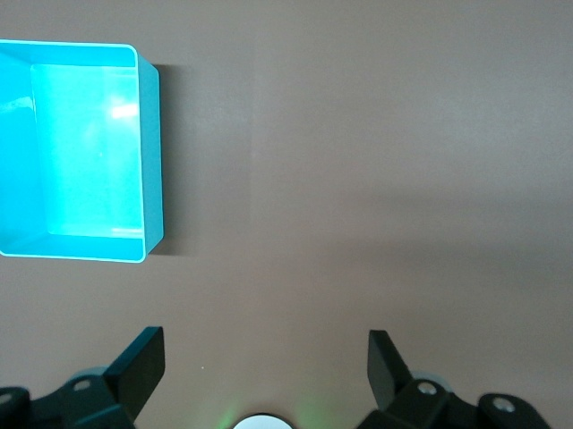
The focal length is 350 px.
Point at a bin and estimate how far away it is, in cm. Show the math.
Position in the image: (152, 161)
Endpoints: (81, 43), (81, 258)
Size in the image = 258 − 43 = 215 px
Real size ≈ 32.8 cm
Depth = focal length × real size / size in the image = 350 × 32.8 / 215 = 53.4 cm
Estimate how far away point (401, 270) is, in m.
0.64
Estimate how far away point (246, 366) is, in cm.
68.8
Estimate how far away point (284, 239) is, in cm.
63.2
